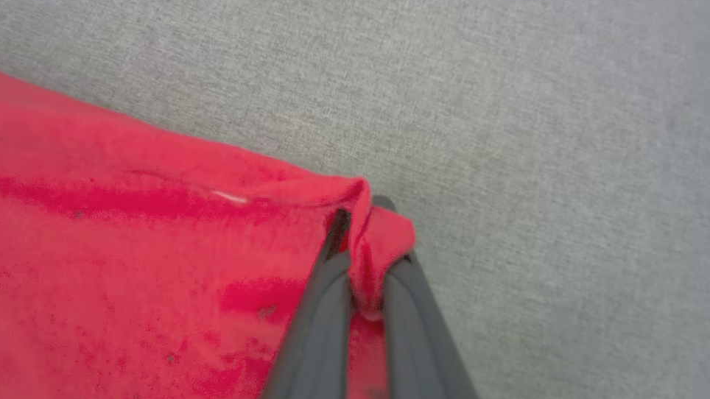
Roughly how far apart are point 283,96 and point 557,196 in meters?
0.131

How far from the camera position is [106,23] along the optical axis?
0.154m

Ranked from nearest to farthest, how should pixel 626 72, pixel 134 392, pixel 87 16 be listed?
pixel 134 392 → pixel 87 16 → pixel 626 72

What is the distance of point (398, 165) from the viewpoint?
156 millimetres

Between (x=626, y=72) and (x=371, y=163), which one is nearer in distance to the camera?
(x=371, y=163)

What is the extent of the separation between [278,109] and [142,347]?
10.6 centimetres

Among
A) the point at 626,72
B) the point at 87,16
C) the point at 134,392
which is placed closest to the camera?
the point at 134,392

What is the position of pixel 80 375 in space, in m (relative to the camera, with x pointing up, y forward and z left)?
(-0.065, 0.133, 0.101)

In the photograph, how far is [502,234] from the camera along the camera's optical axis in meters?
0.156

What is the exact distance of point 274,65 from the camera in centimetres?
15.8

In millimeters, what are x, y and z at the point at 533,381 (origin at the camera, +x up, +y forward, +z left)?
(-76, 149, -74)

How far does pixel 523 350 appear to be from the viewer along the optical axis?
0.492 feet

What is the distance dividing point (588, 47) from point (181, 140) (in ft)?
0.652

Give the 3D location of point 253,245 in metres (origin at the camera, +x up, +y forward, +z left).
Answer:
(-0.018, 0.141, 0.039)

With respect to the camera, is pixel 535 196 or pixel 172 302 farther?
pixel 535 196

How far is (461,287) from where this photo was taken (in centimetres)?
15.1

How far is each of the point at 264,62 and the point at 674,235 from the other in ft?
0.680

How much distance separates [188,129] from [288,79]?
0.047 metres

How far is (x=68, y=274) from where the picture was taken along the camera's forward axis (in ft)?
0.449

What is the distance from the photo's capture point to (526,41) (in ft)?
0.572

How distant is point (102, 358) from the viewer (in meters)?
0.134

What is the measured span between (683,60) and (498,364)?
7.54 inches

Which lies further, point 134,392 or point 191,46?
point 191,46
